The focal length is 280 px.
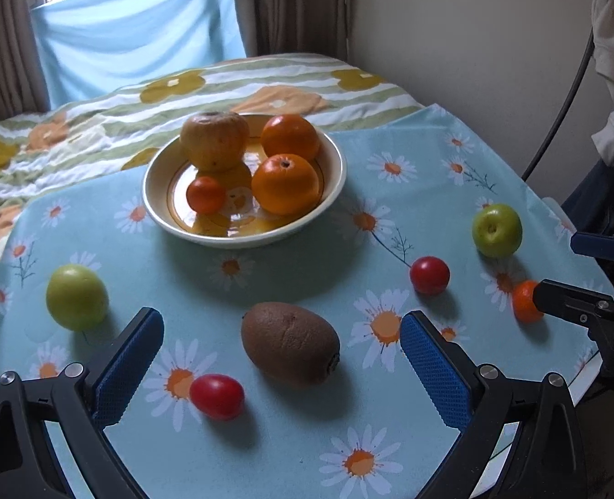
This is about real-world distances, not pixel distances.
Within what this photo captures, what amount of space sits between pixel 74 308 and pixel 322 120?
716mm

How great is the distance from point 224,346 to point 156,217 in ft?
0.384

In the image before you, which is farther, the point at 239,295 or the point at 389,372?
the point at 239,295

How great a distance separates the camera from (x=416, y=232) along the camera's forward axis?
256mm

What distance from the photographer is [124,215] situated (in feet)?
0.831

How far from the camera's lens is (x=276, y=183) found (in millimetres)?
221

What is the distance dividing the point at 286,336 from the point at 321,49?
5.119ft

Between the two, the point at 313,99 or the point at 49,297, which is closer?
the point at 49,297

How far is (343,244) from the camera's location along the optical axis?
0.244m

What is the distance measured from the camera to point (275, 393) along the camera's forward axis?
6.66 inches

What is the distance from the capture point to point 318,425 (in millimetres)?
157

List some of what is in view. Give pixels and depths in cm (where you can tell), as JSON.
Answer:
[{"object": "kiwi", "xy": [289, 343], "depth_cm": 15.6}, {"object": "small tangerine", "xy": [524, 300]}, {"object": "round red tomato", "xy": [429, 275], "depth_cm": 20.1}, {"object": "dark cable", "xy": [565, 112]}, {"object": "red oval tomato", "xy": [217, 396], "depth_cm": 14.3}, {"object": "cream bowl", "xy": [333, 192], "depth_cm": 22.9}]

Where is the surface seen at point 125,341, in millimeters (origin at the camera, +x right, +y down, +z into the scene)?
(-61, 33, 77)

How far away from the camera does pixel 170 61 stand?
3.626 ft

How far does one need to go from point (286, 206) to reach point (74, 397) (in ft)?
0.658

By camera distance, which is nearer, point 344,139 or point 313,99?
point 344,139

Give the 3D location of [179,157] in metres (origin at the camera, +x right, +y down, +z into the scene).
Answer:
(-0.144, -0.103, 0.284)

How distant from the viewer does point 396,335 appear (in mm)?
197
